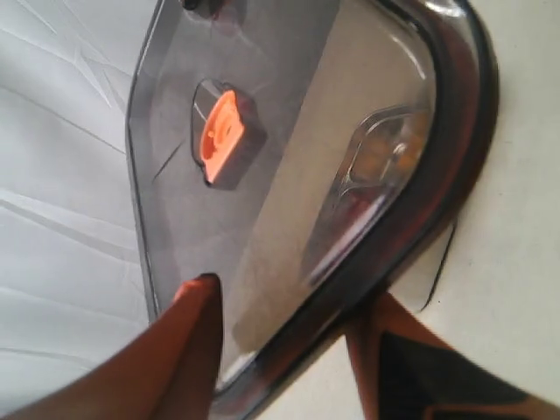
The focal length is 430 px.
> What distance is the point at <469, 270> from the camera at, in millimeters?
384mm
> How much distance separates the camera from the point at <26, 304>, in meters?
0.702m
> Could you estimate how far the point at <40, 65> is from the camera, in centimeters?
72.0cm
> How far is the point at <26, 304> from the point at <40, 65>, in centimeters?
39.2cm
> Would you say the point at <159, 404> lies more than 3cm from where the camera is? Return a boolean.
True
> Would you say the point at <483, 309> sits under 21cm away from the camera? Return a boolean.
False
